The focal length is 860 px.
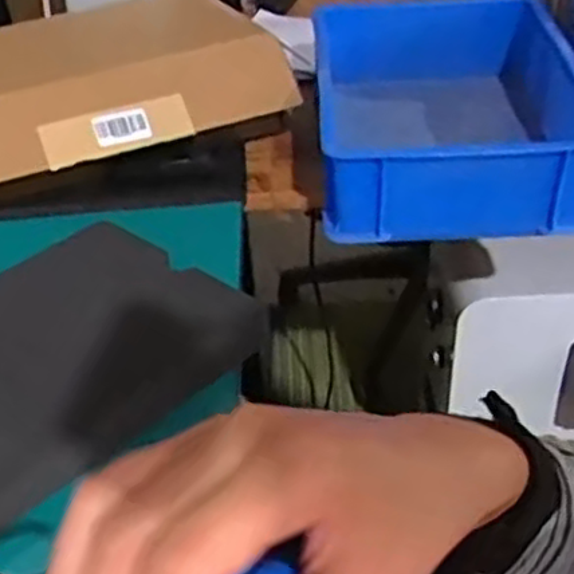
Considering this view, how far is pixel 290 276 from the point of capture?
171.2cm

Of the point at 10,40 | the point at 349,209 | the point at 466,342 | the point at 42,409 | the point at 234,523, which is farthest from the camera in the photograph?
the point at 466,342

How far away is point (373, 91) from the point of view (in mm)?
961

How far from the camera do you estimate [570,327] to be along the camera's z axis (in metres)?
1.007

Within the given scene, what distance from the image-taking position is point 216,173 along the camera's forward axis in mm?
839

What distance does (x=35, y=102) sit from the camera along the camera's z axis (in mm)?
807

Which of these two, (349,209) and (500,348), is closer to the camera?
(349,209)

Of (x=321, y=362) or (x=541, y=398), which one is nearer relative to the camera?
(x=541, y=398)

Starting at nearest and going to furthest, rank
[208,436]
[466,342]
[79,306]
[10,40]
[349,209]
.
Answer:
[208,436]
[79,306]
[349,209]
[10,40]
[466,342]

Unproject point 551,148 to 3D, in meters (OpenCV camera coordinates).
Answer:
(0.213, -0.111, 0.708)

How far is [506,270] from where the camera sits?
1029 mm

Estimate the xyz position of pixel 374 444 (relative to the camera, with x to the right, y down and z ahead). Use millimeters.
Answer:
(25, 44, 241)

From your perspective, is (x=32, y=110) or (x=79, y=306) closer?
(x=79, y=306)

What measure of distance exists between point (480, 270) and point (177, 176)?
0.402 metres

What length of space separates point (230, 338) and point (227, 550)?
0.411m

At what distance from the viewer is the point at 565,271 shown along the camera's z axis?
3.391ft

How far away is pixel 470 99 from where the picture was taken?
3.177 ft

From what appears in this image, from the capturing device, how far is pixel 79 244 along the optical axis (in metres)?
0.669

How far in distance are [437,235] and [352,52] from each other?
262 mm

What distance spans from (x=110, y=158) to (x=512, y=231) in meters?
0.374

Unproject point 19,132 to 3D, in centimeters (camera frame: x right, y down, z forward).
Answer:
(-24.7, -14.3, 79.7)

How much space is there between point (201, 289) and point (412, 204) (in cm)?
22.4

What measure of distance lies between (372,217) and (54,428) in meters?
0.354
